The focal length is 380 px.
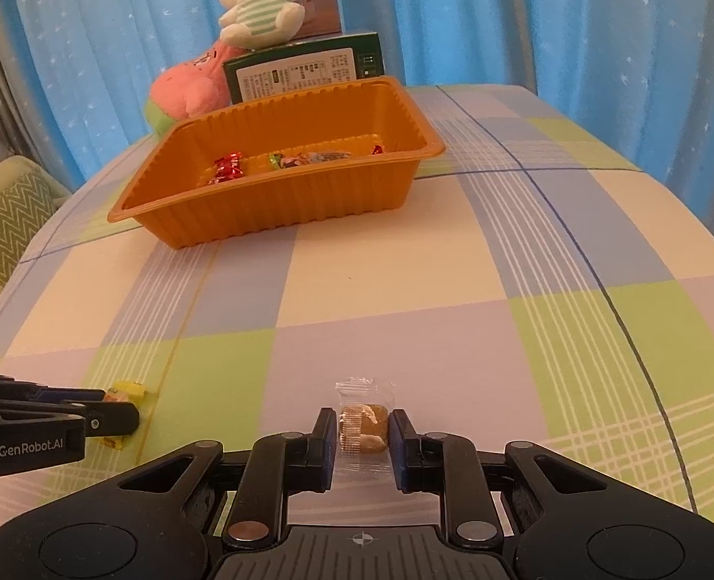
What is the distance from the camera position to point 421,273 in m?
0.256

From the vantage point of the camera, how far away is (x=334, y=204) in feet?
0.999

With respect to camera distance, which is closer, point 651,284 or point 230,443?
point 230,443

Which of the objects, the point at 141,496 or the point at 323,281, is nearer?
the point at 141,496

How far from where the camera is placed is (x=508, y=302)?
0.227 m

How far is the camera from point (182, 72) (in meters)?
0.502

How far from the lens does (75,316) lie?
0.280 metres

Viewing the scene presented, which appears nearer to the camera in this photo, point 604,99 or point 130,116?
point 604,99

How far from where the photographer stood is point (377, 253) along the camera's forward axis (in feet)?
0.915

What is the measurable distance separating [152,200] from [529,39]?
660mm

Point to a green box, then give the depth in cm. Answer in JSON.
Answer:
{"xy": [306, 67], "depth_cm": 43.4}

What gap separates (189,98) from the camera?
1.568 feet

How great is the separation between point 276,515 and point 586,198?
35.7cm

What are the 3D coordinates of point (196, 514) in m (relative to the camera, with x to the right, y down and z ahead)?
(-0.032, 0.043, 0.063)

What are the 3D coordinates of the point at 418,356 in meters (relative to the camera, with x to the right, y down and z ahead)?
(0.033, 0.036, 0.207)

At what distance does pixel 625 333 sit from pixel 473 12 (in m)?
0.719

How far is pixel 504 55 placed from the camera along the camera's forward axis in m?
0.622

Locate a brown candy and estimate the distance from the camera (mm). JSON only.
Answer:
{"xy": [363, 428], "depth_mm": 128}

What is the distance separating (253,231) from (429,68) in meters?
0.633

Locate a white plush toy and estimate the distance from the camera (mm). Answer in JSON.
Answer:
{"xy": [261, 6], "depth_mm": 399}
